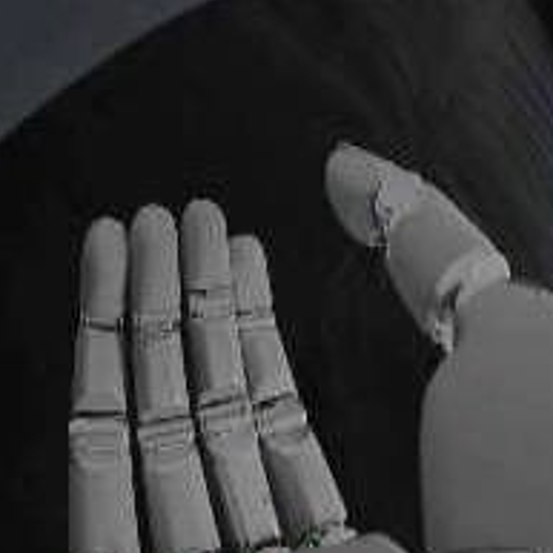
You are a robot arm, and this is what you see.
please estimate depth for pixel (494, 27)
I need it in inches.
roughly 72 inches
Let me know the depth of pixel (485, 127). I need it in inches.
roughly 56 inches
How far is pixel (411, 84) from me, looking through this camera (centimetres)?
roughly 115 centimetres
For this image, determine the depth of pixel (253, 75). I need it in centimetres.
roughly 77 centimetres
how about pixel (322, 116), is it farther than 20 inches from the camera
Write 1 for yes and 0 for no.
1
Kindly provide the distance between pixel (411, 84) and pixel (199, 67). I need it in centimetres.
roughly 75 centimetres
